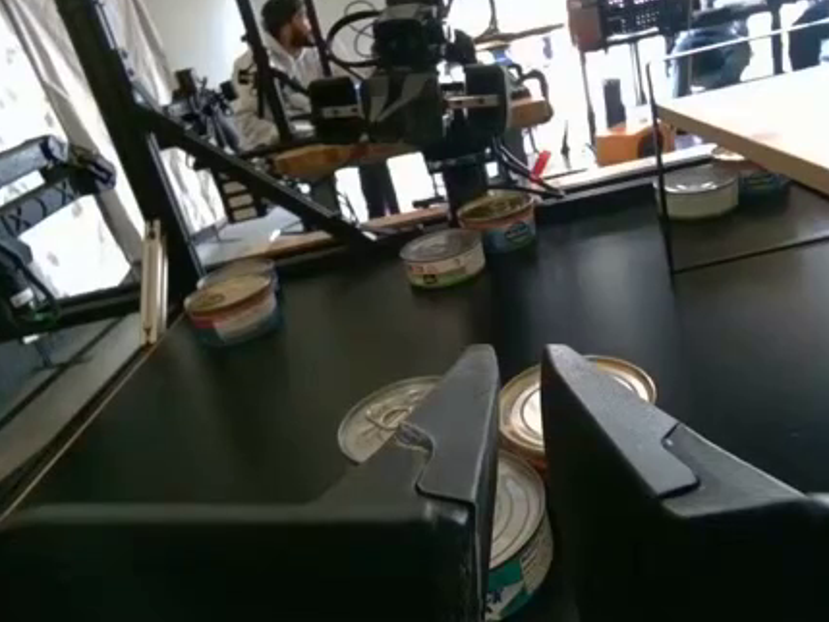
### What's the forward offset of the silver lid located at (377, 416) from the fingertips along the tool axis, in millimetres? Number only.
242

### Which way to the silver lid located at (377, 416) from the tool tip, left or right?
left

